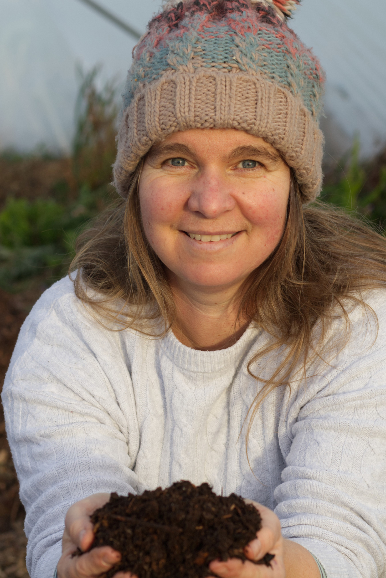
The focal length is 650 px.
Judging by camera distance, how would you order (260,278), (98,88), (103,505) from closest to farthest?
1. (103,505)
2. (260,278)
3. (98,88)

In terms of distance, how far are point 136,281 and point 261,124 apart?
0.61m

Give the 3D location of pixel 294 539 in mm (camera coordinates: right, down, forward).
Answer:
(217, 539, 1401)

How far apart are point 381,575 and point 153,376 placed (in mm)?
790

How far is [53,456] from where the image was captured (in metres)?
1.64

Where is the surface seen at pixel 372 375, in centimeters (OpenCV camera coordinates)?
(44, 21, 160)

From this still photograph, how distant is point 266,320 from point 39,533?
791 mm

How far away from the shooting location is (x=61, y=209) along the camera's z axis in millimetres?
5653

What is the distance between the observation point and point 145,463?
1.86 metres

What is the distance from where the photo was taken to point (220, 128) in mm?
1588

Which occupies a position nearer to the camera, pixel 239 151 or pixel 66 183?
pixel 239 151

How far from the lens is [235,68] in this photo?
1578 mm

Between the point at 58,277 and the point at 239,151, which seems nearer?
the point at 239,151

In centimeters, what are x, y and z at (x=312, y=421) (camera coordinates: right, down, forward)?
(30, 33, 161)

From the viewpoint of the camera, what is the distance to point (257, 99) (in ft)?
5.15

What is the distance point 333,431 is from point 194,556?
54cm

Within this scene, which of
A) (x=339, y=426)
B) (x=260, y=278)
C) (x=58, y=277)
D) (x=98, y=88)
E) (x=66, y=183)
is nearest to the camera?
(x=339, y=426)

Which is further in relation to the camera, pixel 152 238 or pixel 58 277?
pixel 58 277

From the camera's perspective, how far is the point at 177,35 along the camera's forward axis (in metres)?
1.62

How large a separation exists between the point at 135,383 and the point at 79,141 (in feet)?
14.7

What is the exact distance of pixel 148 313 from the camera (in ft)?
6.36

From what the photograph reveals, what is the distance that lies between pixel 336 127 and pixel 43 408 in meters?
5.03

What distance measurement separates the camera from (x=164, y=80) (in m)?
1.62
